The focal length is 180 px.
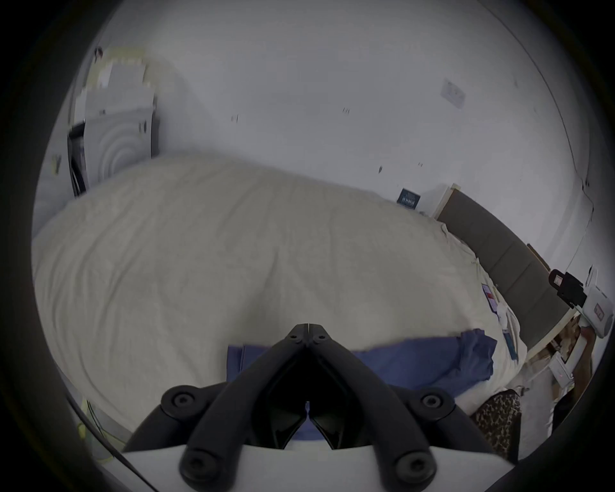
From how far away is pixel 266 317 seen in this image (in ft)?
0.943

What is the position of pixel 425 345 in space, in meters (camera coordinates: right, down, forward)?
(0.255, 0.214, 0.301)

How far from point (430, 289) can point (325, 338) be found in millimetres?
544

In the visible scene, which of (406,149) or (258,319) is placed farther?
(406,149)

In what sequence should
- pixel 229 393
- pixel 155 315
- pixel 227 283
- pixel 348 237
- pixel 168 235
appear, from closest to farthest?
pixel 229 393
pixel 155 315
pixel 227 283
pixel 168 235
pixel 348 237

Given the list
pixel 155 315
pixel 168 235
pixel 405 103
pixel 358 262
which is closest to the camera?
pixel 155 315

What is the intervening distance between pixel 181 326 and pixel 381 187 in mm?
1278

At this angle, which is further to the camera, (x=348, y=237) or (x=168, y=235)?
(x=348, y=237)

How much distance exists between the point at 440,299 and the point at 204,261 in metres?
0.653

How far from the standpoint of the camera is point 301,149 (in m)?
1.010

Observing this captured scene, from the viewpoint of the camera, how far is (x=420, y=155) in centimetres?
98.5

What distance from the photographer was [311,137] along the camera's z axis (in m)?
0.964

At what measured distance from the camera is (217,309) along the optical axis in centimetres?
26.8

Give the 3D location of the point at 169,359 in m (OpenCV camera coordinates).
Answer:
(-0.197, 0.161, 0.174)

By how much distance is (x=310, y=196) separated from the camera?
29.49 inches

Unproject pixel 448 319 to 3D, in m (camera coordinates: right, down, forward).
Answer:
(0.407, 0.211, 0.394)

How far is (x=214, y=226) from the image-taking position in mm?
420

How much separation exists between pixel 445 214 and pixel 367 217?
82.3 cm

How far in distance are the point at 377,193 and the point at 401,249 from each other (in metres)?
0.695

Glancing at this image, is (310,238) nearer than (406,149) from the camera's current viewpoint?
Yes

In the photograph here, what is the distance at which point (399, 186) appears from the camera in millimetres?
1132

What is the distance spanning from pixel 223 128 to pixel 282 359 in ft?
4.145

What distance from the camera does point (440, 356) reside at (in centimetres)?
27.7
